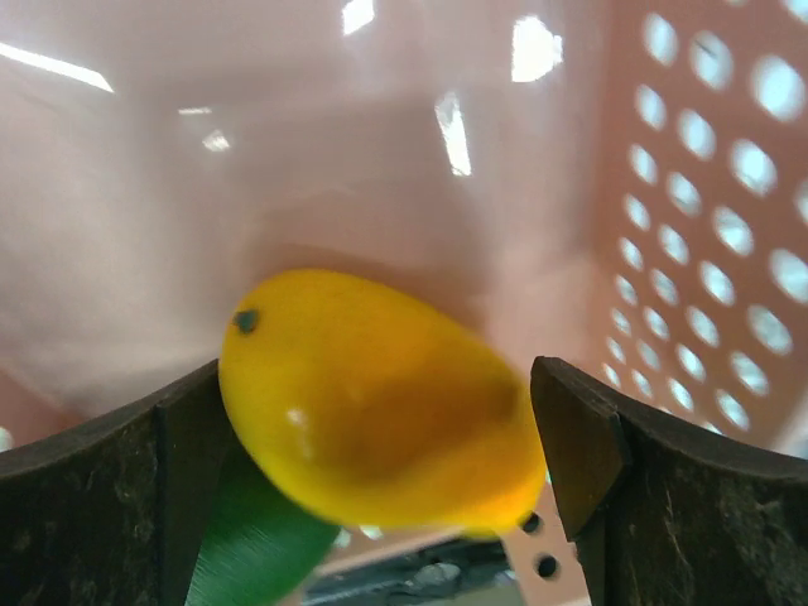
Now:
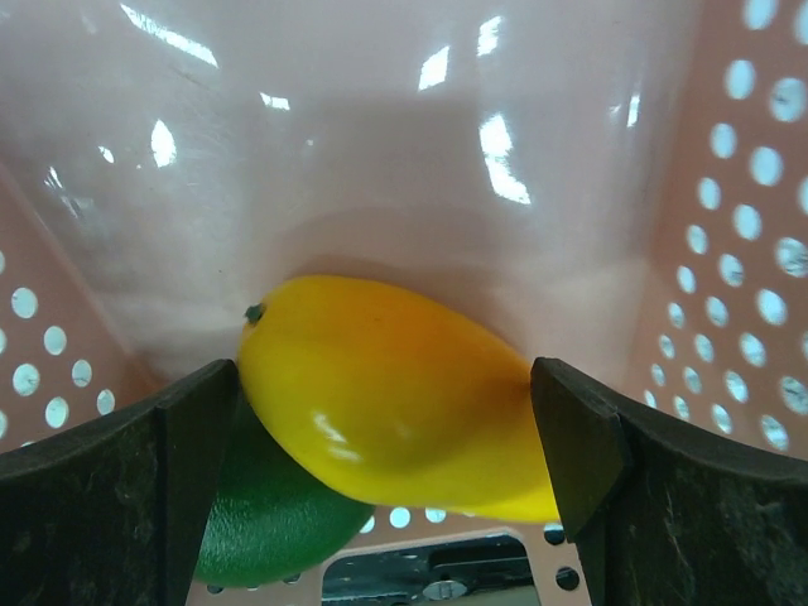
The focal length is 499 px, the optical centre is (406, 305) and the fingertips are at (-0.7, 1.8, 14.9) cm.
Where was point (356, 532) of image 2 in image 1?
[329, 550]
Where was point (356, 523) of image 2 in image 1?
[326, 543]
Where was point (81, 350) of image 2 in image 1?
out of view
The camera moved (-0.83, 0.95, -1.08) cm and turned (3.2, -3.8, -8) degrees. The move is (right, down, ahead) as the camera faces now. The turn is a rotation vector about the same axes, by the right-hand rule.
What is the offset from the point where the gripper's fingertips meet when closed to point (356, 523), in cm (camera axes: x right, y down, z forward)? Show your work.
Match in image 1: (326, 543)
Lens distortion: small
With the camera's turn undone = (326, 543) rotated by (-3.2, 3.8, 8) degrees = (323, 564)
Parallax in y = 564 - 523 = 41 px
Pixels from centre = 564 - 305 = 259 px
Depth = (focal length · move down - pixels from centre · move ahead) / parallax = (499 · 0.95 - 259 · (-1.08)) / 41 = (474.05 - (-279.72)) / 41 = 753.77 / 41 = 18.4 cm
Right of the camera = (x - centre x) · depth / focal length = (356 - 406) · 18.4 / 499 = -1.8 cm
Down from the camera = (y - centre y) · depth / focal length = (523 - 305) · 18.4 / 499 = 8.0 cm
From the fingertips = (right, down, depth) - fingertips = (-1.8, 8.0, 18.4) - (-0.7, 1.8, 14.9) = (-1.1, 6.2, 3.5) cm
Between the fingers? no
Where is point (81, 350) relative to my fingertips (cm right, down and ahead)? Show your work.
Match in image 1: out of view, so can't triangulate
Depth ≈ 15.8 cm
Right of the camera = (x - centre x) · depth / focal length = (81 - 406) · 15.8 / 499 = -10.3 cm
Down from the camera = (y - centre y) · depth / focal length = (350 - 305) · 15.8 / 499 = 1.4 cm
From the fingertips = (right, down, depth) - fingertips = (-10.3, 1.4, 15.8) - (-0.7, 1.8, 14.9) = (-9.6, -0.4, 0.9) cm
Between the fingers? no
